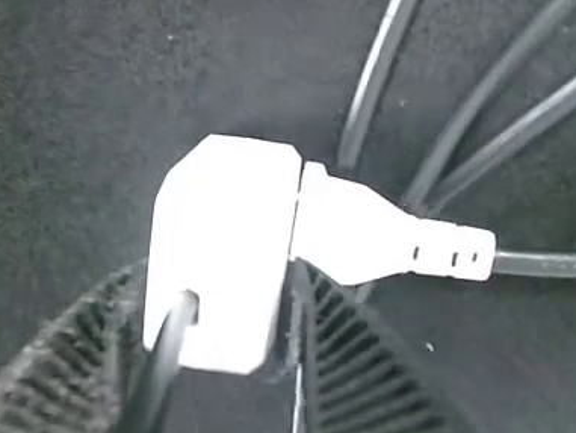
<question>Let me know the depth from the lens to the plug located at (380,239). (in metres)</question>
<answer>0.129 metres</answer>
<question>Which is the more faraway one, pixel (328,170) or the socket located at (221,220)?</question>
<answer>pixel (328,170)</answer>
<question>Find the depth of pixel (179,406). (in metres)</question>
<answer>0.167 metres</answer>
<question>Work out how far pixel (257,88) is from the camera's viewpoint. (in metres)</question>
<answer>0.136 metres</answer>
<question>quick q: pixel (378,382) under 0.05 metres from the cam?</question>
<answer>no</answer>
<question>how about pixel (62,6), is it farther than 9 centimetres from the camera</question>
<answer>yes</answer>
